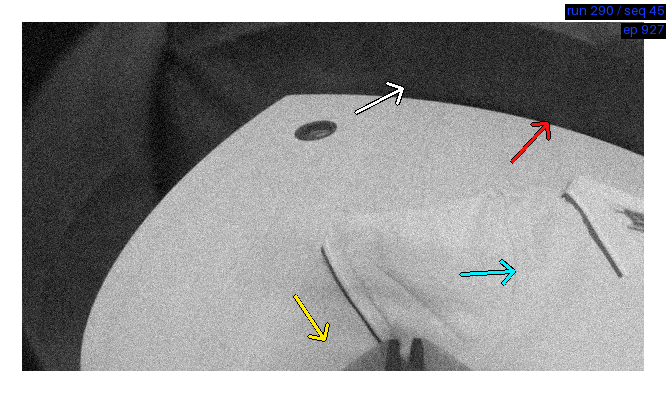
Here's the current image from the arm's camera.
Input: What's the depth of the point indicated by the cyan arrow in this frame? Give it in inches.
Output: 6 in
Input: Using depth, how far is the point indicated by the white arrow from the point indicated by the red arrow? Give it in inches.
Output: 10 in
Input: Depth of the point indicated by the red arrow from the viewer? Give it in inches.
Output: 13 in
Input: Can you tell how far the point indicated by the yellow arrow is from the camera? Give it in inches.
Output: 6 in
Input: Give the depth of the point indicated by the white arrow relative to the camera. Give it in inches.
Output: 17 in
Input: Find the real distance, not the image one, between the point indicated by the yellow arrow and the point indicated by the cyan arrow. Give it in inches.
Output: 6 in
